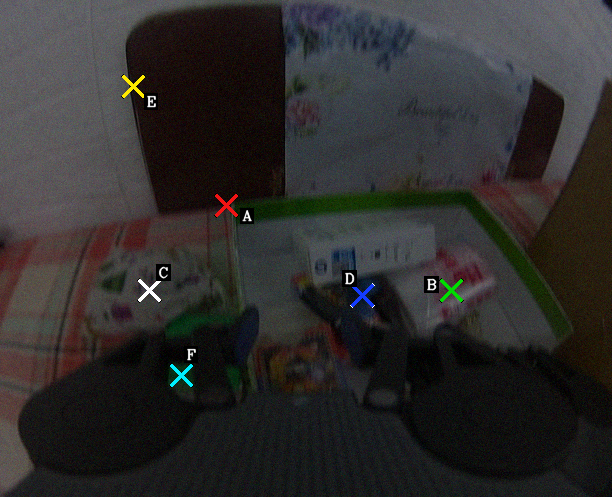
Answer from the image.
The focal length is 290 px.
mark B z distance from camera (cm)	21
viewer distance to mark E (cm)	23
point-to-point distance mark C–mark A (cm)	19
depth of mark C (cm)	19
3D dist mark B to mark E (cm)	36
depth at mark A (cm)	36
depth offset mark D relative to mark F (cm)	7
